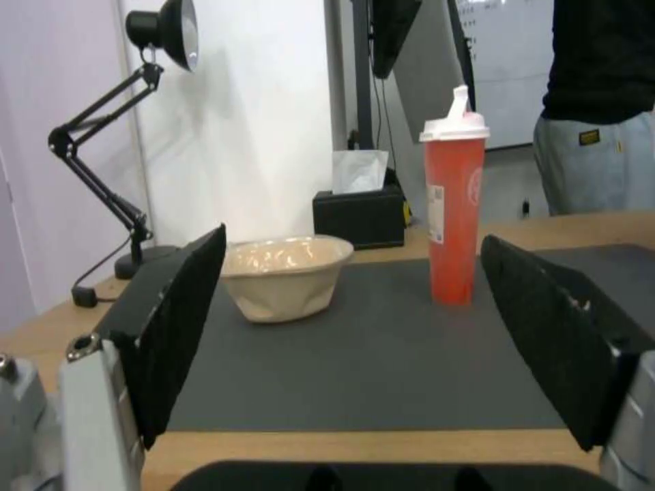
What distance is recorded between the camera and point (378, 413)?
0.299m

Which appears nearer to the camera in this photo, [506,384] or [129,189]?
[506,384]

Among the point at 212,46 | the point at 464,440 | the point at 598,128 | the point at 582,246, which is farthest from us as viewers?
the point at 598,128

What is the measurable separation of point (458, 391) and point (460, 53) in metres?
1.652

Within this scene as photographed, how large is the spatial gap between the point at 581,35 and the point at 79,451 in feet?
4.422

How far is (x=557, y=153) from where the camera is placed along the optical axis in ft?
3.517

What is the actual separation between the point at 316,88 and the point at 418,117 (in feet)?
4.110

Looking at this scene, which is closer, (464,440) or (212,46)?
(464,440)

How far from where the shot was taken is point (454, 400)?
0.985 feet

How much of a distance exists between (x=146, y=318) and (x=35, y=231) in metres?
1.186

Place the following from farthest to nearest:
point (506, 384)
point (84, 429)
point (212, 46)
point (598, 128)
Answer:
1. point (598, 128)
2. point (212, 46)
3. point (506, 384)
4. point (84, 429)

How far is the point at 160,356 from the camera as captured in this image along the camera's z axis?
0.087 meters

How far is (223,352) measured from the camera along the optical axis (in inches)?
16.42

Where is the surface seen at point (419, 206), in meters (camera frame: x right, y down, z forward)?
(0.823, -0.258, 2.867)

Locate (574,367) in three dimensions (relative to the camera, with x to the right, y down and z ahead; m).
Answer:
(0.065, 0.024, 0.084)

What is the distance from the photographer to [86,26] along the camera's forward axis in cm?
85.0

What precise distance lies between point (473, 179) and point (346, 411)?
0.269 meters

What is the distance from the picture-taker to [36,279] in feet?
3.221

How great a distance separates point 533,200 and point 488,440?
2910 mm

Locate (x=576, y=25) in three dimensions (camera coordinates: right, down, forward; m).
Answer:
(0.777, -0.508, 0.999)

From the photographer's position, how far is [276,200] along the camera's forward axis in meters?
0.905

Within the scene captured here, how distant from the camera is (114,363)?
7.4cm

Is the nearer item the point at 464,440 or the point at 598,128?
the point at 464,440
